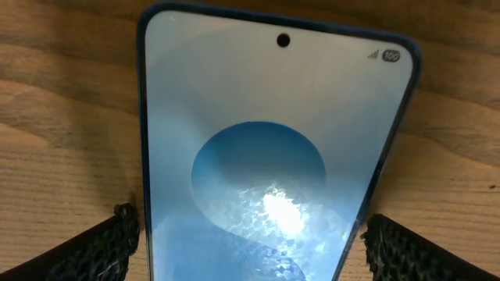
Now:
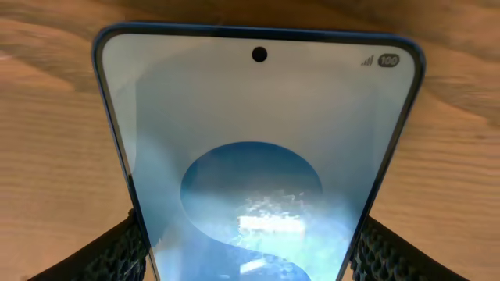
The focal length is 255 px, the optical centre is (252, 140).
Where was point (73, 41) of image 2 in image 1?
[46, 97]
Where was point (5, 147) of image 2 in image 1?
out of view
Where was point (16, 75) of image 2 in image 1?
out of view
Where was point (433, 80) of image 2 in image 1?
[442, 131]
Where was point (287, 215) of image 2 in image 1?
moved
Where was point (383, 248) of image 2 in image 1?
on the gripper
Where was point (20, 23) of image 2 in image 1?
out of view
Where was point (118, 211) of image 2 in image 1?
hidden
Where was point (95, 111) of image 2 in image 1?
[74, 166]
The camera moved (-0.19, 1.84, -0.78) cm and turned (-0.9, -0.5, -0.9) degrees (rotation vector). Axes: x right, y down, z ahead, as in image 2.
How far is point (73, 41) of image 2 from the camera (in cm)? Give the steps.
Match in image 1: (46, 97)
Lens distortion: small
Without the rotation = (46, 97) rotated by (0.9, 0.5, 0.9) degrees = (50, 90)
Disparity in y = 90 − 41 = 49 px
Pixels from centre = 90 − 140 = -50 px
Depth = (focal length × move down − pixels from centre × move ahead) ÷ disparity = (255 × 1.84 − (-50) × (-0.78)) ÷ 49 = (469.2 − 39) ÷ 49 = 430.2 ÷ 49 = 8.8 cm
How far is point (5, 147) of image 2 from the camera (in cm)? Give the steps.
Match in image 1: out of view, so can't triangulate
Depth by eye ≈ 10.5 cm
